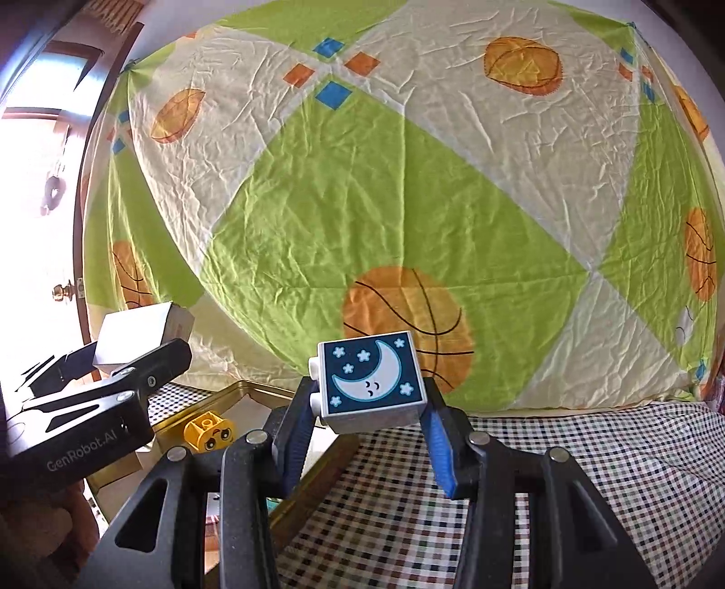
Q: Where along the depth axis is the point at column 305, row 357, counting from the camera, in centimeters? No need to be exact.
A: Approximately 36cm.
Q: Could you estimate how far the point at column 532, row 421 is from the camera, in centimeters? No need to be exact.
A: Maybe 31cm.
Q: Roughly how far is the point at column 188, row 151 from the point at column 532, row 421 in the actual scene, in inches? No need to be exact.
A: Approximately 26in.
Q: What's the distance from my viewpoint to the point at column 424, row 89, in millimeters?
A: Roughly 253mm from the viewpoint.
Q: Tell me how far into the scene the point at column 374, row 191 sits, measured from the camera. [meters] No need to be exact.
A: 0.29m from the camera.
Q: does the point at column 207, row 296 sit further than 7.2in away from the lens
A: yes
